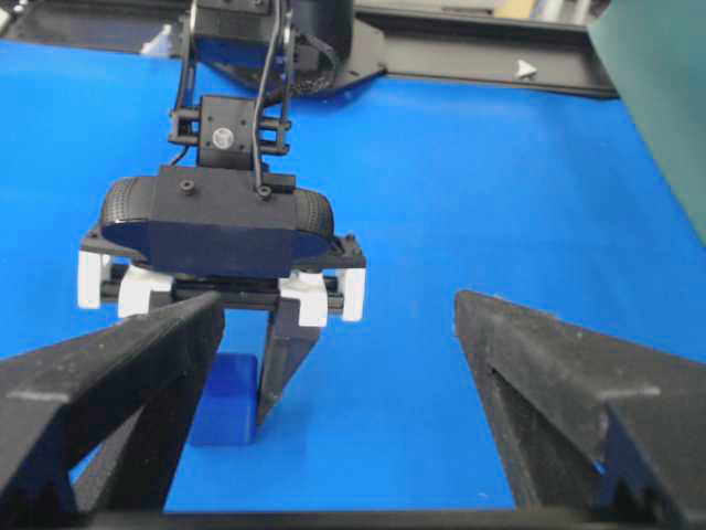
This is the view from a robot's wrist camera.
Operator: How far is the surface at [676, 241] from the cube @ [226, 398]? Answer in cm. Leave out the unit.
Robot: 42.5
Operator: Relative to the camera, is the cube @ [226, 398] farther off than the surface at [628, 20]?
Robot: no
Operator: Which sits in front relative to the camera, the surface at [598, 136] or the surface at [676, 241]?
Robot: surface at [676, 241]
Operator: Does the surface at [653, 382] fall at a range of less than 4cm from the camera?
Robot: no
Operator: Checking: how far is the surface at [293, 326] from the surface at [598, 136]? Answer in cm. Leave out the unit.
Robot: 48.7
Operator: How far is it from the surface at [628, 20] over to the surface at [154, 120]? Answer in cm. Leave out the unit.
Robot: 52.6
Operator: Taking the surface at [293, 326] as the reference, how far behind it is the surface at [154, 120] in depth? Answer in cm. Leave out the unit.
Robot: 30.7
